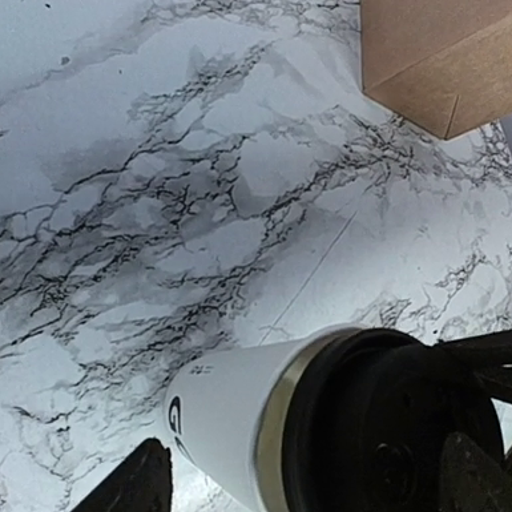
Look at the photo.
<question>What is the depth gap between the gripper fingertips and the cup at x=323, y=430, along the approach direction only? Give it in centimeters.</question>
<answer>about 1.8 centimeters</answer>
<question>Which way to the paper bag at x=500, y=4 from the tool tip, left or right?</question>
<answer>right</answer>
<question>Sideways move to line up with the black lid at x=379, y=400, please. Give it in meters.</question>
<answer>right by 0.020 meters</answer>
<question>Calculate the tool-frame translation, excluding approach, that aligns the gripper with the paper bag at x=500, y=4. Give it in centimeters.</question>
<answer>right by 13.6 centimeters, up by 11.7 centimeters</answer>
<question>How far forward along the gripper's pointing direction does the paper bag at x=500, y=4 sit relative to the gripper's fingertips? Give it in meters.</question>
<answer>about 0.241 meters</answer>
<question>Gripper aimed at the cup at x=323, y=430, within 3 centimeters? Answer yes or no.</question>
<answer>yes</answer>
